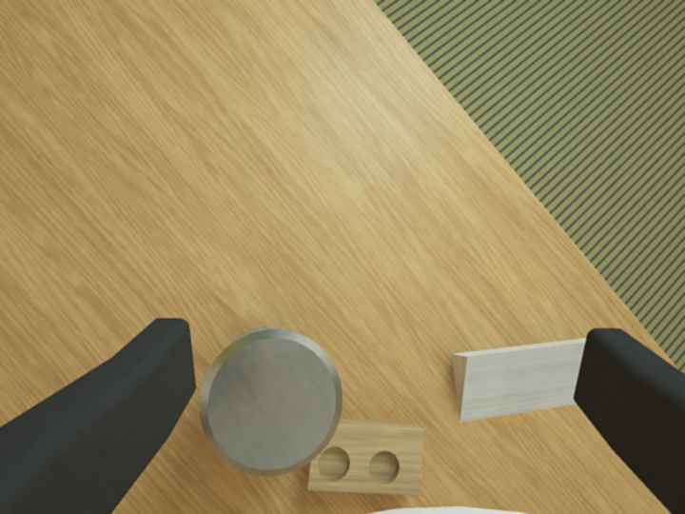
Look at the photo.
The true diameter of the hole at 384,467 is 0.022 m.
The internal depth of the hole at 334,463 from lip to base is 0.006 m.
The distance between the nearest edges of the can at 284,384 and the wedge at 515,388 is 0.112 m.
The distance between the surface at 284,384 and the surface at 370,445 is 0.134 m.
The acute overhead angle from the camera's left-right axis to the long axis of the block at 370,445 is 6 deg.
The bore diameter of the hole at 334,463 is 0.022 m.
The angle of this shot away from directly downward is 14 deg.
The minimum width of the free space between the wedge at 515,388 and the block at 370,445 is 0.037 m.
